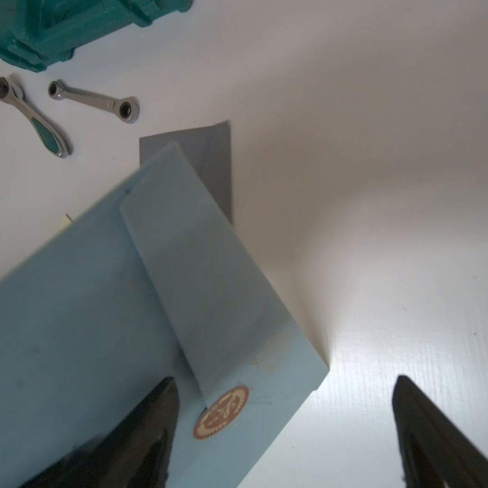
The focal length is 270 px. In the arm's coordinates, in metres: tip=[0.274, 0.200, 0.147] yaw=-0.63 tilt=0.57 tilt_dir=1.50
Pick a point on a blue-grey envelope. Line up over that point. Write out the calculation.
Blue-grey envelope: at (54, 338)
Going straight down, the gripper lands at: (337, 308)
Error right in the image ≈ -0.052 m
Error up in the image ≈ 0.025 m (measured in the arm's xy plane; from this camera angle, the point appears below the landing spot)
Image right, in the arm's axes = (cos(yaw), sin(yaw)) = (cos(-0.63), sin(-0.63)) = (0.808, -0.589)
Image up, in the arm's axes = (-sin(yaw), cos(yaw)) = (0.589, 0.808)
Move = error right × image right + error up × image up = -0.052 × (0.808, -0.589) + 0.025 × (0.589, 0.808) = (-0.027, 0.051) m
Target = tip + move = (0.274, 0.200) + (-0.027, 0.051) = (0.247, 0.251) m
Distance to move = √((-0.027)² + 0.051²) = 0.058 m
Lined up before moving (within 0.02 m)? 0.058 ≥ 0.02, so no
